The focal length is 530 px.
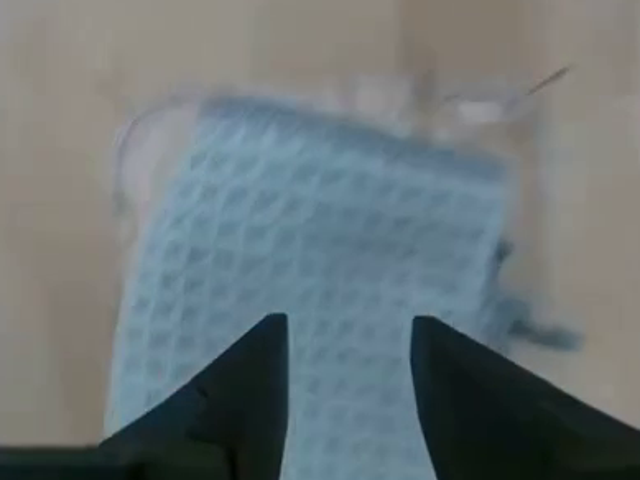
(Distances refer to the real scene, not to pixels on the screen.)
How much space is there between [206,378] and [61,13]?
0.15 meters

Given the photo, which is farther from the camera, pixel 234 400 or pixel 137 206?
pixel 137 206

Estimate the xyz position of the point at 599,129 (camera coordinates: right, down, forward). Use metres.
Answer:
(0.092, -0.036, 0.182)

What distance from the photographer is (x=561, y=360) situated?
179 mm

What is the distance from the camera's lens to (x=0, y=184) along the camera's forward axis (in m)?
0.17

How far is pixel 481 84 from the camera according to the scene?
0.18 m

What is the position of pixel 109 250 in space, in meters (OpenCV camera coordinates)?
(-0.068, 0.003, 0.170)

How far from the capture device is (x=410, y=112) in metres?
0.18

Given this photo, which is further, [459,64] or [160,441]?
[459,64]

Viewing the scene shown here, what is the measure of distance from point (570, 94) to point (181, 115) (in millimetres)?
127

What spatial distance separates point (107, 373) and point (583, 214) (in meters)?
0.16

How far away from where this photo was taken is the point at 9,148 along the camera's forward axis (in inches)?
6.64

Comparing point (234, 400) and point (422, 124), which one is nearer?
point (234, 400)

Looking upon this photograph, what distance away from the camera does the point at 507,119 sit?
180 mm

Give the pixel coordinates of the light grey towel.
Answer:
(313, 245)

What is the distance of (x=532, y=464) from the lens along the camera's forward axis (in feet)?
0.21

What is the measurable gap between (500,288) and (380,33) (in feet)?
0.30

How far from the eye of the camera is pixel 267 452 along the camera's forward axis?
88mm
